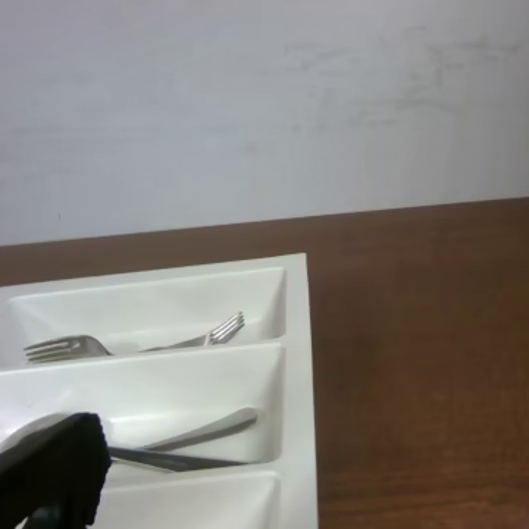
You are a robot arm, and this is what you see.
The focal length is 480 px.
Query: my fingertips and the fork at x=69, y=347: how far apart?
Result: 36.5 centimetres
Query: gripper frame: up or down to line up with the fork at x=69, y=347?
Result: down
